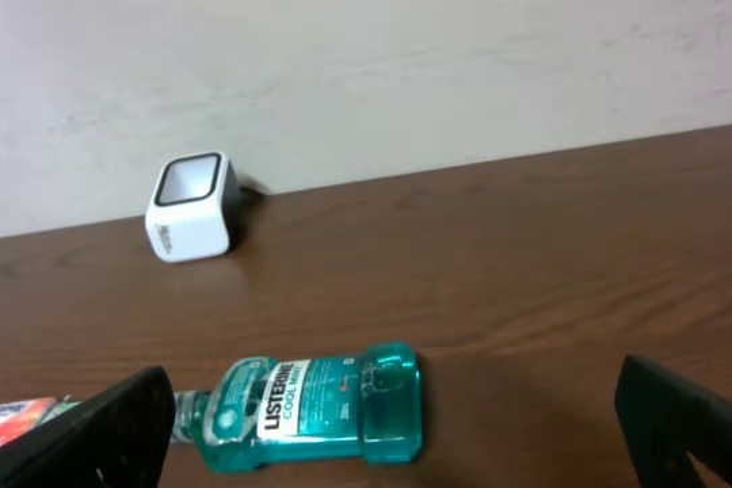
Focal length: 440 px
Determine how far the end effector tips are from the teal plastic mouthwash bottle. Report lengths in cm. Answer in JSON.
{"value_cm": 17.1}
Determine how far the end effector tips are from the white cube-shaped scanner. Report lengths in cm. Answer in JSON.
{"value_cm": 43.0}
